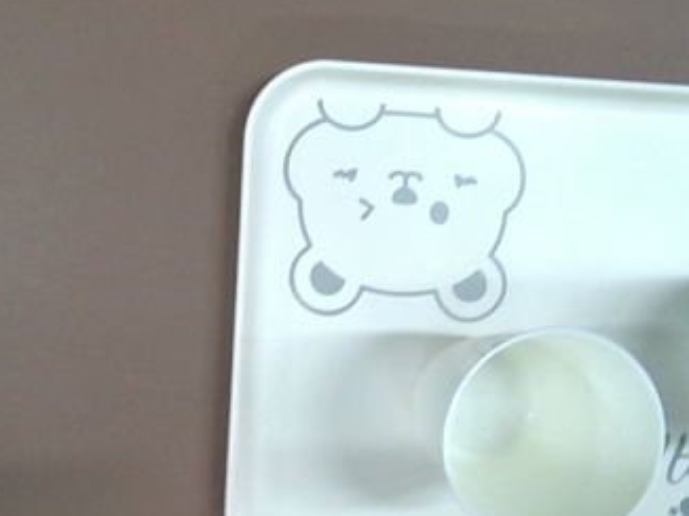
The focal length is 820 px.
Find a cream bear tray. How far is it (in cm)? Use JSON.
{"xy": [425, 208], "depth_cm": 35.0}
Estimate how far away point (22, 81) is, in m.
0.341
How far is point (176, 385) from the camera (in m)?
0.353
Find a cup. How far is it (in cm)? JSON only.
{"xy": [544, 421], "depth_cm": 35.5}
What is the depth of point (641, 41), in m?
0.351
